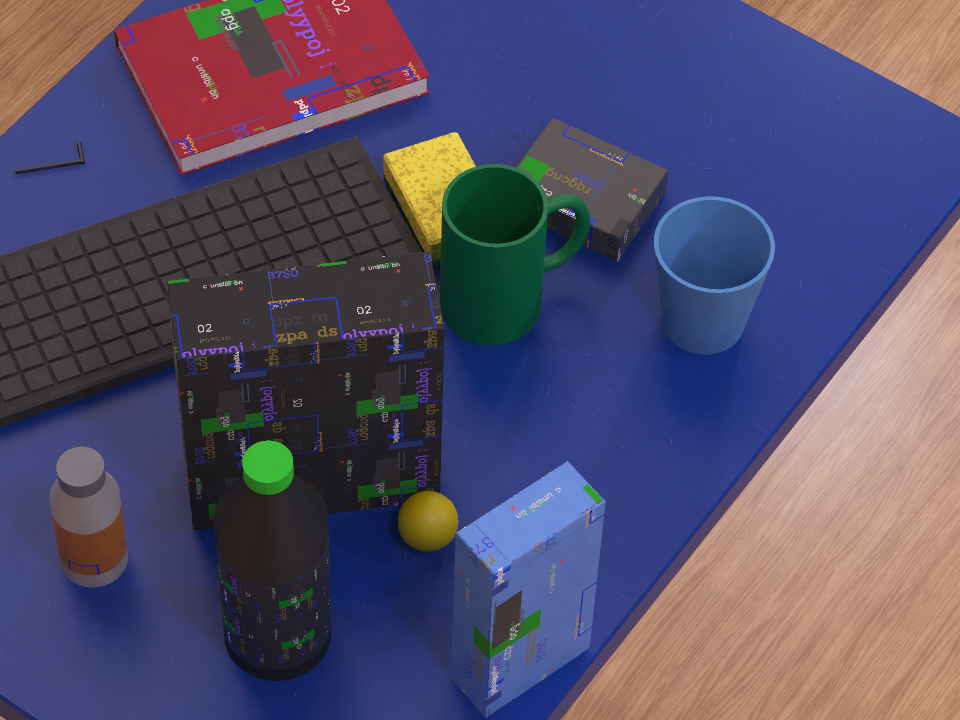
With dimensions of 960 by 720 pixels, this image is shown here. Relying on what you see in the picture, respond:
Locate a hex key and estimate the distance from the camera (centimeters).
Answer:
[56,164], 217.5 centimeters

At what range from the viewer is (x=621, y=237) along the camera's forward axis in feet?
6.957

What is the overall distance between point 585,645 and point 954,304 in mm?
1079

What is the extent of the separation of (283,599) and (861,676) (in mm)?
958

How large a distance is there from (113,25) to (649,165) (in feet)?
3.584

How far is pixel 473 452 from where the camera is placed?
2044 mm

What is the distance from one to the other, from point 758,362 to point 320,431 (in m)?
0.339

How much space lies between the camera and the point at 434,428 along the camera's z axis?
1.949 meters

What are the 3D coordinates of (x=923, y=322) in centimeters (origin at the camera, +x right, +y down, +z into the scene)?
(42.7, -3.6, 291.5)

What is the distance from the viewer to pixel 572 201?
205.3 centimetres

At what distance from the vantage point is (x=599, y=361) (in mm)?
2090

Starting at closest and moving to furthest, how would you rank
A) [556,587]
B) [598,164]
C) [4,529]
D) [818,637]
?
[556,587] → [4,529] → [598,164] → [818,637]

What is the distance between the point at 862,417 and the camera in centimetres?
284.9

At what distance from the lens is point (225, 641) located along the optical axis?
1.946m

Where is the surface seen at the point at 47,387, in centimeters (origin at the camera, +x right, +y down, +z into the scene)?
(-29.3, 1.9, 204.8)

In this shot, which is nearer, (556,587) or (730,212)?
(556,587)

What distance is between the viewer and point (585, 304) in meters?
2.118

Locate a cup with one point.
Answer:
(710,261)

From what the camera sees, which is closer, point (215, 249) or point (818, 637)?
point (215, 249)
